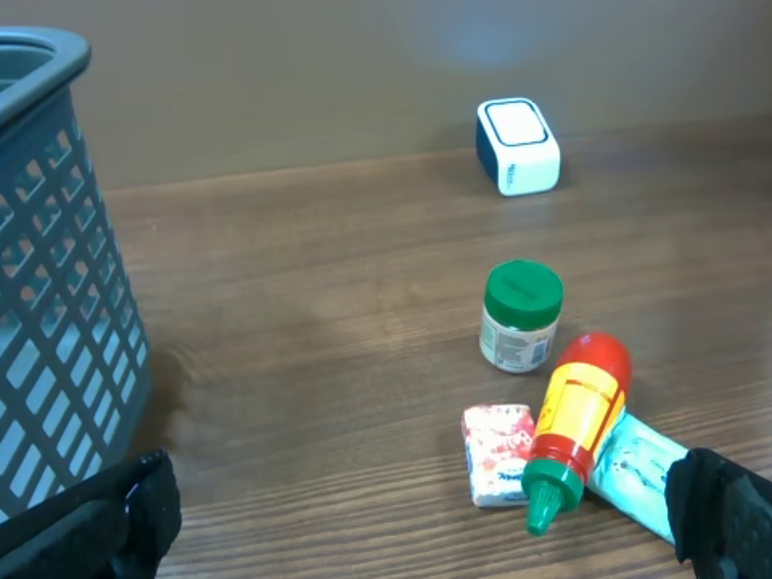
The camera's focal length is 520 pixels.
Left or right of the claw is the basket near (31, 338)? left
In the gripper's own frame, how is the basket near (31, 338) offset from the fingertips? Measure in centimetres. left 21.5cm, then down 7.3cm, then forward 16.6cm
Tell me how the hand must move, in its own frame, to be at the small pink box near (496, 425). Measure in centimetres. right 5.1cm, then down 20.4cm, then forward 25.2cm
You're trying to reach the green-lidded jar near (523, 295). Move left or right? right
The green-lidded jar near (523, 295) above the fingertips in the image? yes
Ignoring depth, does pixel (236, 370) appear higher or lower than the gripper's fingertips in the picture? higher
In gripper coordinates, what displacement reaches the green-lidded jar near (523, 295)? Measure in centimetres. right 7.7cm, then down 12.4cm, then forward 32.2cm
